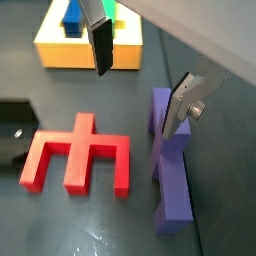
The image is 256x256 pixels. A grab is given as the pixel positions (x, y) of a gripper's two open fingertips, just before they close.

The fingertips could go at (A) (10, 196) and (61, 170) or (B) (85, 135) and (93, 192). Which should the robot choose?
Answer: A

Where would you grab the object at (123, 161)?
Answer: [[95, 116], [101, 165]]

